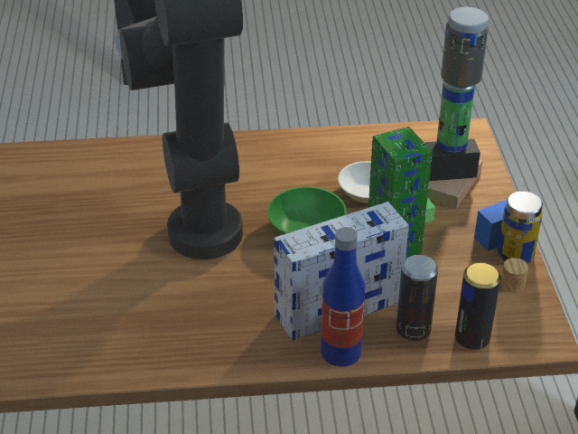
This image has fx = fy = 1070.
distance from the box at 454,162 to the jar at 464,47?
about 0.8 feet

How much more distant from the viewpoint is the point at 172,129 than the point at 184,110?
about 6.7 feet

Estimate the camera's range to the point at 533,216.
about 5.5 feet

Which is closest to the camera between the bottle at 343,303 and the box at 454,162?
the bottle

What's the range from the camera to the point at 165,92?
about 12.5 feet

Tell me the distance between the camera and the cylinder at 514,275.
about 5.5 feet

